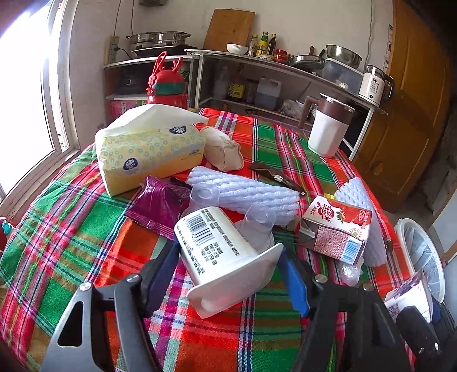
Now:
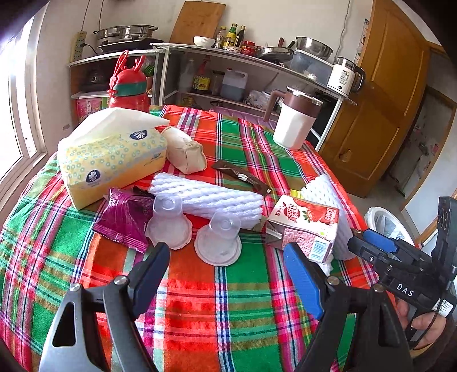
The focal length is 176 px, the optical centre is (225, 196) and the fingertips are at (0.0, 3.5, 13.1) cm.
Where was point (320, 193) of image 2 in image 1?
[354, 196]
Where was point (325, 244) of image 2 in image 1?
[358, 245]
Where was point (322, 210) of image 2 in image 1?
[356, 212]
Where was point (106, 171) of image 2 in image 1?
[144, 161]
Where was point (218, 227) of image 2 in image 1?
[253, 219]
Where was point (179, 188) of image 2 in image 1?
[217, 181]
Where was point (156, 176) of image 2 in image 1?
[194, 168]
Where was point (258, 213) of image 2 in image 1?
[293, 209]
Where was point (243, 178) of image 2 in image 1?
[279, 179]
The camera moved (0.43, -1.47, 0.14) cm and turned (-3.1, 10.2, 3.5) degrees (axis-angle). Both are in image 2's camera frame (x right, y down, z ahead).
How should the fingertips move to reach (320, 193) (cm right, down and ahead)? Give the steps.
Same point in image 1: (354, 196)
Lens distortion: too large to triangulate
Estimated depth ≈ 18.8 cm
Right of the camera ≈ 11.3 cm
Down from the camera ≈ -0.4 cm
Offset = (right, down, depth) - fingertips = (11.3, -0.4, 18.8) - (0.0, 3.5, 13.1) = (11.3, -3.9, 5.7) cm
Would the fingertips close on that exact spot? no
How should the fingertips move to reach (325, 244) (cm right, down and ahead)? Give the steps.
Same point in image 1: (358, 245)
Lens distortion: too large to triangulate
Estimated depth ≈ 13.6 cm
Right of the camera ≈ 9.0 cm
Down from the camera ≈ 4.3 cm
Offset = (right, down, depth) - fingertips = (9.0, 4.3, 13.6) - (0.0, 3.5, 13.1) = (9.0, 0.8, 0.5) cm
Would the fingertips close on that exact spot? no
